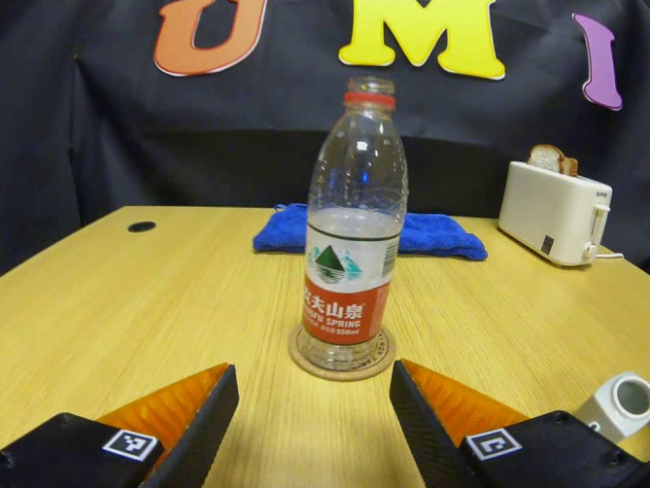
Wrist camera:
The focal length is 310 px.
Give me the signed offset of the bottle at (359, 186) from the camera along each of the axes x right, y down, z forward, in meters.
0.021, -0.037, 0.163
